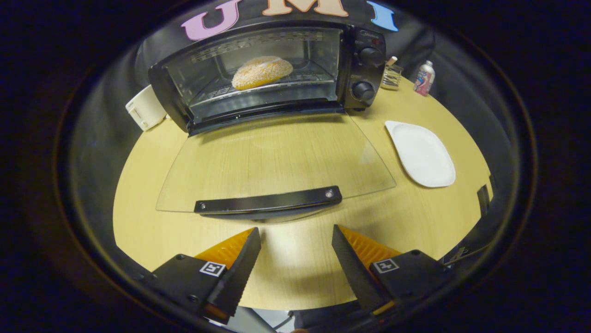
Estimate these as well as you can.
[INFO] the surface at [193, 168] depth value (cm): 20.1
[INFO] sensor-to-bare white plate near [423, 154] distance (cm): 19.0
[INFO] more remote of the worktop near [296, 273] and the surface at [316, 91]: surface at [316, 91]
[INFO] closest to lens, the surface at [285, 99] or the surface at [377, 176]: surface at [377, 176]
